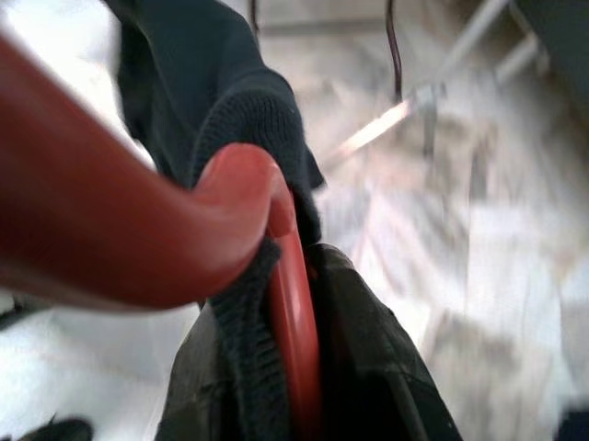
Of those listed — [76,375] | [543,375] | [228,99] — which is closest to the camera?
[228,99]

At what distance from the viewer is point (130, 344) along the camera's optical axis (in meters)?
0.735

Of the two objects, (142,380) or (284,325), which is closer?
(284,325)

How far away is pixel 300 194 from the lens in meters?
0.087

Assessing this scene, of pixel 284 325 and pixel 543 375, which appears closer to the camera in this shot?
pixel 284 325

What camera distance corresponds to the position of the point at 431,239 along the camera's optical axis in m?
1.024

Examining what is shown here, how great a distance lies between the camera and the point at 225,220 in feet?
0.204

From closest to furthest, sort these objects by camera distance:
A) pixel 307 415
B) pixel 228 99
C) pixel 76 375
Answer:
1. pixel 307 415
2. pixel 228 99
3. pixel 76 375

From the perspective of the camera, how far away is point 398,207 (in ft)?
3.394

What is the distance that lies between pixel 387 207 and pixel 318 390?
99.9cm

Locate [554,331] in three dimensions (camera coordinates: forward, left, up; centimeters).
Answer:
(101.4, -71.9, -32.2)

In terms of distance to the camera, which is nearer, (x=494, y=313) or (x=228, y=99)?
(x=228, y=99)

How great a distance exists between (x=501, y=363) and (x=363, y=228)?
48.7 centimetres

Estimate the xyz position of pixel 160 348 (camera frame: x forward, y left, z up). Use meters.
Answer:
(0.745, 0.269, -0.271)

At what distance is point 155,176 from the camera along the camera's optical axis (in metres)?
0.051

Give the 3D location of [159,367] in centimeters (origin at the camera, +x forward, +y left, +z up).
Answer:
(73.3, 26.6, -30.3)

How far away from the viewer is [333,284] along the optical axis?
7.0 centimetres

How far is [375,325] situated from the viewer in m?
0.062

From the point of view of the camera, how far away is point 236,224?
6.3 cm

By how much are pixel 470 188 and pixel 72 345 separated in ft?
3.631

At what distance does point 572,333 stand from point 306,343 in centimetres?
128.0

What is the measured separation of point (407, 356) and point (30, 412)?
842 mm

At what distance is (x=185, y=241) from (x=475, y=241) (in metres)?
1.146
